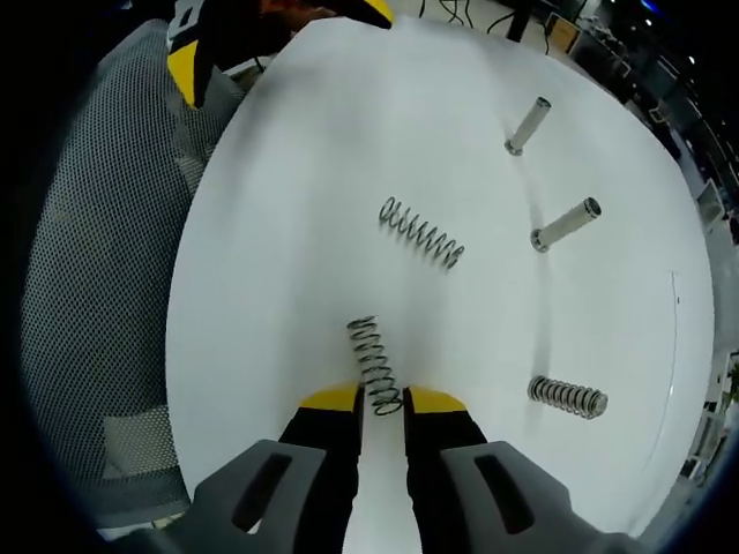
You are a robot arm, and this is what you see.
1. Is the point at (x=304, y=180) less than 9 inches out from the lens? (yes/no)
yes
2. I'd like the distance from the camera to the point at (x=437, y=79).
Around 7.1 inches.
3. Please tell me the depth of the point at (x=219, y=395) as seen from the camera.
Roughly 4.7 inches.
